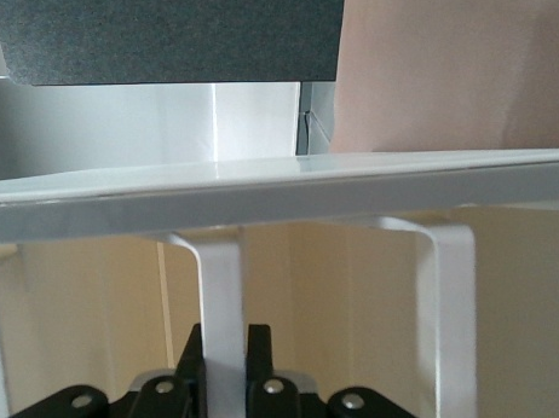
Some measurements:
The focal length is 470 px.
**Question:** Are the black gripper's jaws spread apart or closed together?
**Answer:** Spread apart

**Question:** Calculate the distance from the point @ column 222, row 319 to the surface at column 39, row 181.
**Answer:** Roughly 5.3 in.

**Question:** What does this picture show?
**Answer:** It shows a close-up of a white and grey horizontal edge with two curved white pieces below it, seen from just behind a black robotic gripper.

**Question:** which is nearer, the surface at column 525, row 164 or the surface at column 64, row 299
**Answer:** The surface at column 525, row 164.

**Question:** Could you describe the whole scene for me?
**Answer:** A glossy white edge with a grey front runs across the middle of the view, with two curved white pieces extending down from it in front of a beige surface. Above it are a dark grey speckled panel, a pale white area and a pinkish-beige surface on the right. Black gripper parts with silver screws show along the bottom.

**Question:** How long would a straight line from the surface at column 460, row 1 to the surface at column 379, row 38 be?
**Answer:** Roughly 5.7 in.

